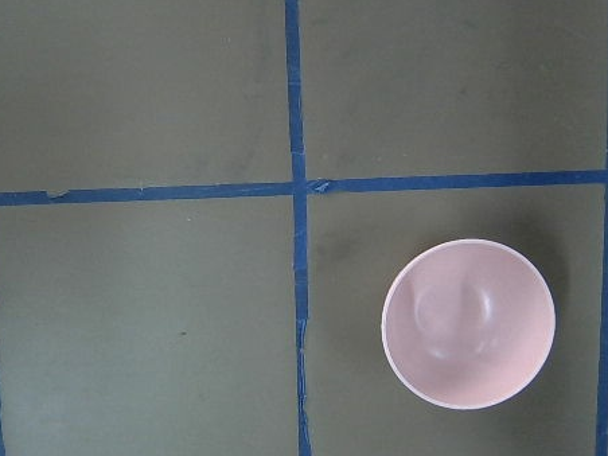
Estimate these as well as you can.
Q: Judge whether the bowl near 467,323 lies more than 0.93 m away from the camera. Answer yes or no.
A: No
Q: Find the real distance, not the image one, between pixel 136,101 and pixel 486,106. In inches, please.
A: roughly 10.0 in
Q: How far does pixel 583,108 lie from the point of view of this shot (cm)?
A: It's about 46.8 cm away.
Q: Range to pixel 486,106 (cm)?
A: About 46.6 cm from the camera.
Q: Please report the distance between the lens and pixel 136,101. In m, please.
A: 0.457 m from the camera.
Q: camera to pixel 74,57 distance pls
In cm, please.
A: 45.3 cm or so.
